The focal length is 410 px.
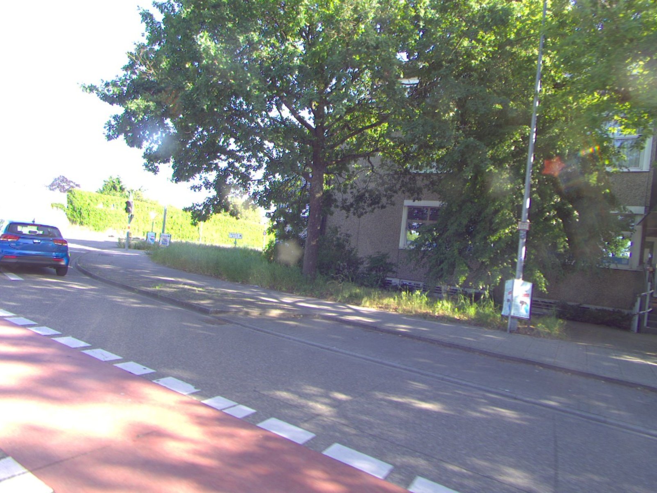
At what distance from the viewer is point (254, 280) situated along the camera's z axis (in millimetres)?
13948

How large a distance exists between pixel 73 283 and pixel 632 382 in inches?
494

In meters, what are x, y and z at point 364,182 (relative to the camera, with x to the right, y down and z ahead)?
(1.68, -2.87, 18.94)

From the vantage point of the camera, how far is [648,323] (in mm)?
12763

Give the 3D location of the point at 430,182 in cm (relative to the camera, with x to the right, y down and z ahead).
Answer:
(434, -261, 1720)

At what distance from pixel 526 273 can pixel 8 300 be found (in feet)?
39.5

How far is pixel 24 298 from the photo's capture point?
8.01 meters

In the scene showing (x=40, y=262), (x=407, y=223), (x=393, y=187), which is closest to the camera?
(x=40, y=262)

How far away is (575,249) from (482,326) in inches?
204

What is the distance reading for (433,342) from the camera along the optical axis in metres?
7.98

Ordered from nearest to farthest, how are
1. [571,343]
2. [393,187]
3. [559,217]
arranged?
[571,343], [559,217], [393,187]

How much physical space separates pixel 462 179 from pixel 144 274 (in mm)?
10641

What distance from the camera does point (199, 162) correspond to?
15555mm

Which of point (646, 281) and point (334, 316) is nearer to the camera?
point (334, 316)

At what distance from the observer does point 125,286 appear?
10866mm

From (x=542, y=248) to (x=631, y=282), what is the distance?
6669mm

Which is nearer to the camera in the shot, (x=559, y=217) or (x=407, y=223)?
(x=559, y=217)

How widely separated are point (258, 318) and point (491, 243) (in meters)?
6.91

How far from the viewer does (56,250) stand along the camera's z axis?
36.7 ft

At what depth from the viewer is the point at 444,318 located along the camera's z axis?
10383 mm

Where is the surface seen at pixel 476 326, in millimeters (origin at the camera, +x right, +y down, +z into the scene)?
(3639, 1898, 9821)

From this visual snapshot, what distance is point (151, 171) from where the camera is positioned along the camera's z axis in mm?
14896

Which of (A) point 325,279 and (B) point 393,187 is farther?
(B) point 393,187
